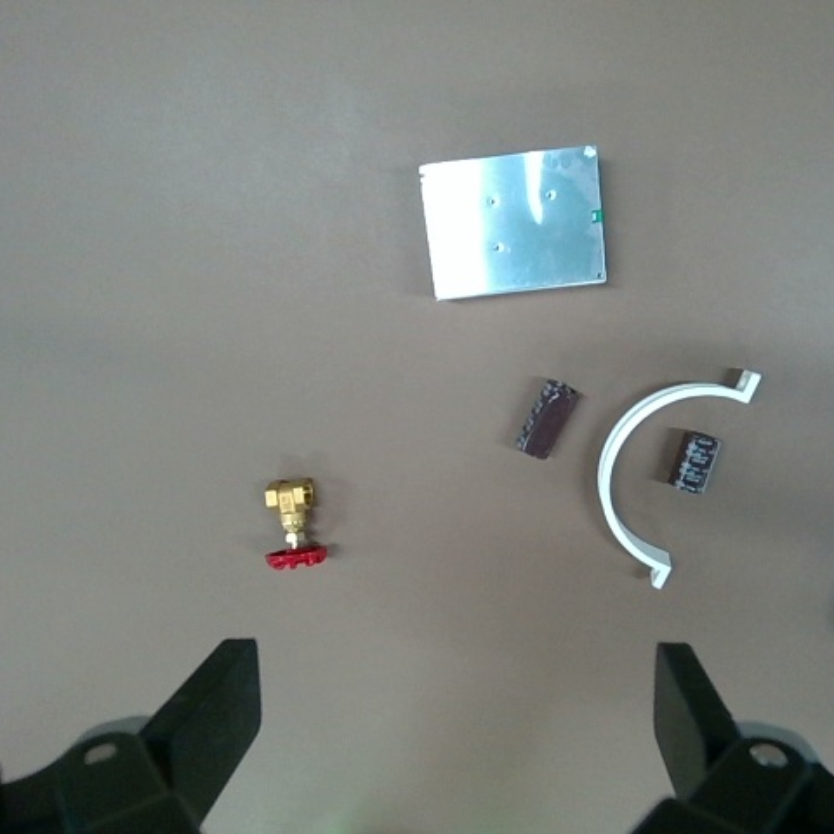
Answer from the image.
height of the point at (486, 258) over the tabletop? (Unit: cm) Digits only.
3.7
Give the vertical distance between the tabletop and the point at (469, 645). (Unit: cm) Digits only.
0.0
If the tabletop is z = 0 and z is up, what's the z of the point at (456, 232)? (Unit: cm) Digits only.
3.8
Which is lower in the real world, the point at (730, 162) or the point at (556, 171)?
point at (730, 162)
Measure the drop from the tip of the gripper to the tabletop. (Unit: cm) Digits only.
41.3
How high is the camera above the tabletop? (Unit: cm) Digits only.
55.8
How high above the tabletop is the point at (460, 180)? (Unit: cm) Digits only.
3.9
